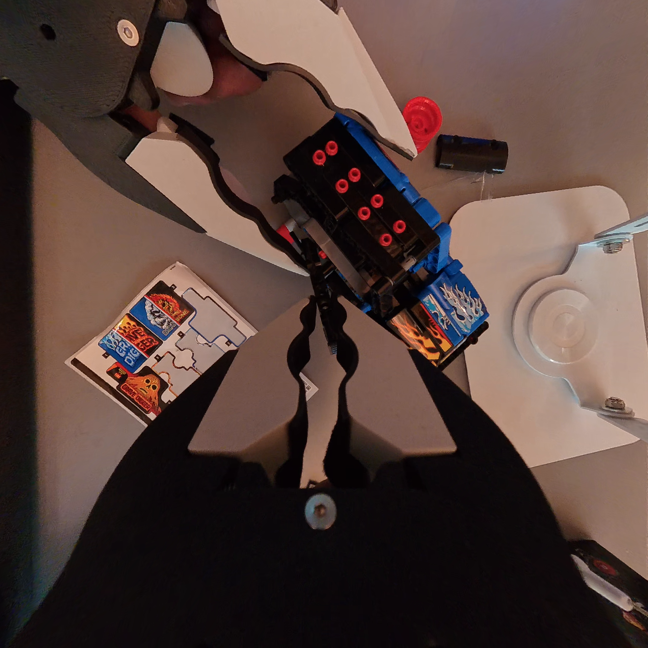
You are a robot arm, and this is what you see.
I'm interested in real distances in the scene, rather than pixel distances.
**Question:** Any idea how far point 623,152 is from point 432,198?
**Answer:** Approx. 18.3 cm.

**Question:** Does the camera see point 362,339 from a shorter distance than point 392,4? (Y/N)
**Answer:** Y.

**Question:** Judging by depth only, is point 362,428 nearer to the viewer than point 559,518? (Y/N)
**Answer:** Y.

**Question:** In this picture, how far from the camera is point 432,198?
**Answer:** Approx. 22.3 cm.

